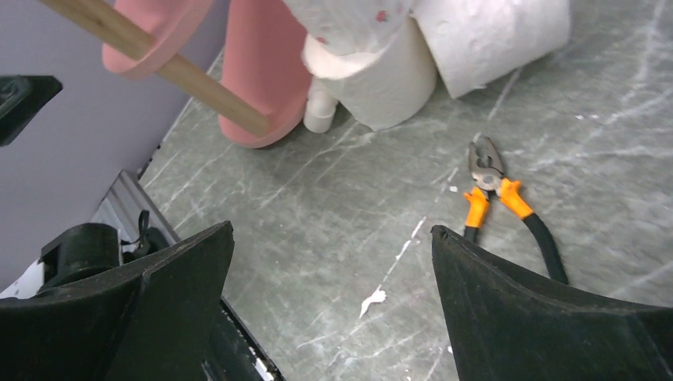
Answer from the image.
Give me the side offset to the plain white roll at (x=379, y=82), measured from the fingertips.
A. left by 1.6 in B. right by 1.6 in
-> B
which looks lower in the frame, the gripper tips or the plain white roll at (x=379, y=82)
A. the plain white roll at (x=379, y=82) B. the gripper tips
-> B
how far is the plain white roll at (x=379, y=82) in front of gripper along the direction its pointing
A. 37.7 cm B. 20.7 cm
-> B
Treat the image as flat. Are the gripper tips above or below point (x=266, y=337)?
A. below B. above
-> B
